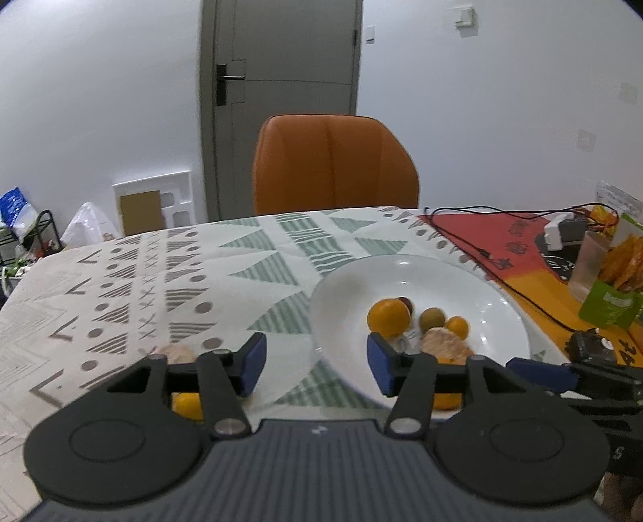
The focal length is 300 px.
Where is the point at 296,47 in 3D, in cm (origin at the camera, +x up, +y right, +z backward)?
(120.8, -11.9, -130.5)

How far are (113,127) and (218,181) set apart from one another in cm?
70.5

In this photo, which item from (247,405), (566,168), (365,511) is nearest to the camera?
(365,511)

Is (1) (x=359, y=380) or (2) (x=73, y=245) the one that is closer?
(1) (x=359, y=380)

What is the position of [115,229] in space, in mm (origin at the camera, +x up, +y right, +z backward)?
(225, -1166, -1421)

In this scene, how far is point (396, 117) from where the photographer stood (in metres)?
1.28

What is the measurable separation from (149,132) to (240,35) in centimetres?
70.7

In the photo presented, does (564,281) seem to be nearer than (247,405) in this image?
No

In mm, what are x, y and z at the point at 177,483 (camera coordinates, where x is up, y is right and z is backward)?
(-39, -26, -39)

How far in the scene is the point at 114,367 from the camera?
0.21 meters

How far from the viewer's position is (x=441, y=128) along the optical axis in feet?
3.37

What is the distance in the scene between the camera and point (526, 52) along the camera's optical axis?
1.820 ft

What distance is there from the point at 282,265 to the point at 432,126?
105.4 centimetres

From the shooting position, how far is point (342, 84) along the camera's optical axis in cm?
150.1

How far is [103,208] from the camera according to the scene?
4.493ft

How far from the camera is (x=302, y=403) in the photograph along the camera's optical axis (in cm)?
21.2

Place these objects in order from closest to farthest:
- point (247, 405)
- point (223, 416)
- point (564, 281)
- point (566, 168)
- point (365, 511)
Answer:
1. point (365, 511)
2. point (223, 416)
3. point (247, 405)
4. point (564, 281)
5. point (566, 168)

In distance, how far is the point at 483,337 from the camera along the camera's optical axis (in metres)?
0.26

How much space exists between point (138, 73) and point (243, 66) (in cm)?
57.2

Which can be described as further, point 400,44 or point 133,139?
point 133,139

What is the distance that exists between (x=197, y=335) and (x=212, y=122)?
4.839ft

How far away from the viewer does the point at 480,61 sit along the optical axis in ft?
2.41

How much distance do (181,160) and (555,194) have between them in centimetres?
167.5
